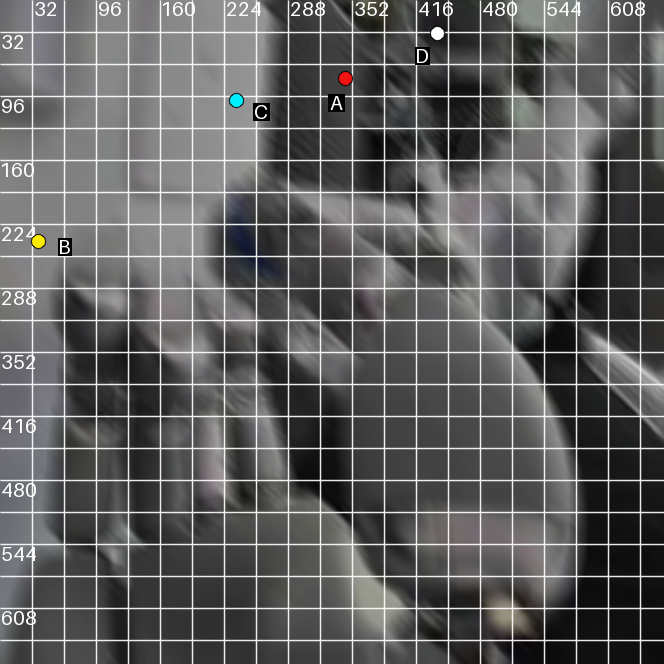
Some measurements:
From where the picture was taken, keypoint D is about 1101 mm away.
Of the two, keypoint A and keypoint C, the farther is keypoint A.
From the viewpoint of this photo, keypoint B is 114 mm away.
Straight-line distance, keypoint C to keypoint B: 181 mm.
